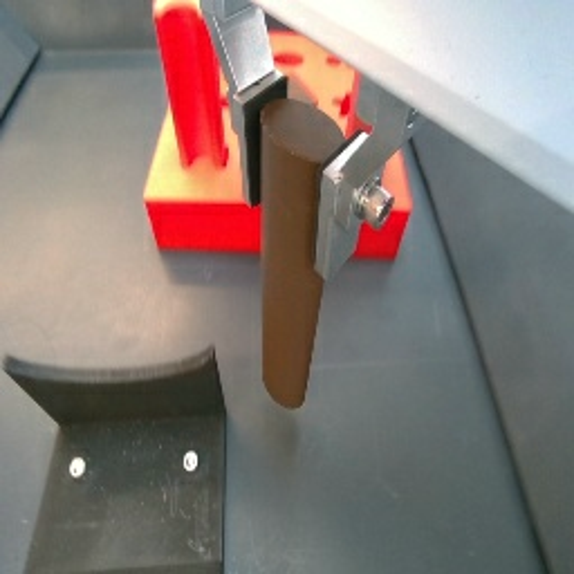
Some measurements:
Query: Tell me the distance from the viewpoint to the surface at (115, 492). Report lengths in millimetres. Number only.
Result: 231
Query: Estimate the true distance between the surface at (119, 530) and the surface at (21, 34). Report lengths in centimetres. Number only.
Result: 51.7
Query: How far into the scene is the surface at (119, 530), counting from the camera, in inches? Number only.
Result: 8.7
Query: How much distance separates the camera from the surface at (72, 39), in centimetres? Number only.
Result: 48.7
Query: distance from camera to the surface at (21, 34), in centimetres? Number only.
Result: 47.4
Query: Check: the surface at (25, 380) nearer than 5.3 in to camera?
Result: No.
